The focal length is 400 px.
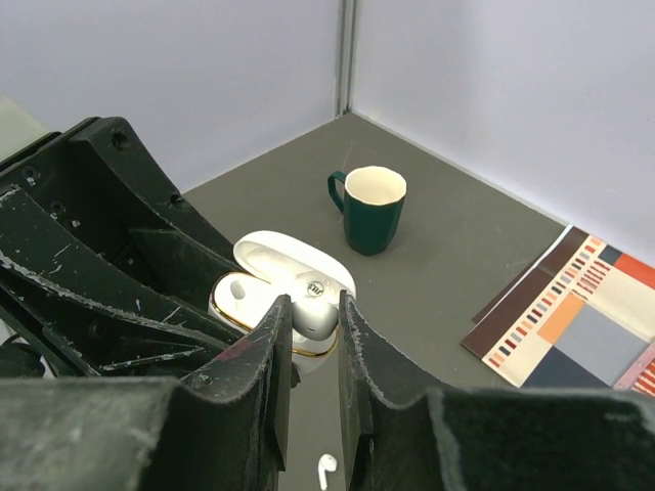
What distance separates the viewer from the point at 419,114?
80.6 centimetres

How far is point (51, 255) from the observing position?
12.9 cm

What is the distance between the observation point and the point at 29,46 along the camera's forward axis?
1.558 ft

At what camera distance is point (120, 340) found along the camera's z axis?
163mm

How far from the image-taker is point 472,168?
2.543ft

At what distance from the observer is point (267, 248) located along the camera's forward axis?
15.6 cm

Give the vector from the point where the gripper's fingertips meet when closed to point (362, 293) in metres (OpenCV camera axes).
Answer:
(0.053, 0.041, 0.410)

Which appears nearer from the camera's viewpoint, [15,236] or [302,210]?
[15,236]

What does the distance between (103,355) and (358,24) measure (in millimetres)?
825

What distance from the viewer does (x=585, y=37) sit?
0.545 m

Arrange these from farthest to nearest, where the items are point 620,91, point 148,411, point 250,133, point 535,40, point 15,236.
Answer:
point 250,133, point 535,40, point 620,91, point 15,236, point 148,411

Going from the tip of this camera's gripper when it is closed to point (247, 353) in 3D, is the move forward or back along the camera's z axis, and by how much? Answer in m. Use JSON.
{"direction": "back", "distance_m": 0.059}

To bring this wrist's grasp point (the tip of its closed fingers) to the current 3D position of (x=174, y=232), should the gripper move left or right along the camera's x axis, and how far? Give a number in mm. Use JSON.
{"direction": "left", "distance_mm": 59}

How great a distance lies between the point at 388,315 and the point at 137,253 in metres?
0.402

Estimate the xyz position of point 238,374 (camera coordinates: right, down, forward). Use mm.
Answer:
(-17, 25, 78)

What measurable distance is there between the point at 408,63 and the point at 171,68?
1.417ft

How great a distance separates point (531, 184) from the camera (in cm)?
70.7

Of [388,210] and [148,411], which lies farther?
[388,210]

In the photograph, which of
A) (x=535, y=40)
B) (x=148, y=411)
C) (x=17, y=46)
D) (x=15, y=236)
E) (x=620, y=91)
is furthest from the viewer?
(x=535, y=40)

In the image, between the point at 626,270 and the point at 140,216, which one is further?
the point at 626,270

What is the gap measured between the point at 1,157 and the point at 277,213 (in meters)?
0.527

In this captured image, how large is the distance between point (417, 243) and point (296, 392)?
0.977 feet

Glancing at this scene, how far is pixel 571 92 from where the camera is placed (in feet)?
1.940

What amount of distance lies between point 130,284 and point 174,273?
0.039m

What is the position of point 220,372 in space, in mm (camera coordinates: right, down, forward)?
(-21, 24, 78)

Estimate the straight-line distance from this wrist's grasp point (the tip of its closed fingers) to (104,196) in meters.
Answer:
0.098

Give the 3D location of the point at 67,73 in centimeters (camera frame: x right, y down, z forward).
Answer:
(-33.9, -22.9, 51.5)
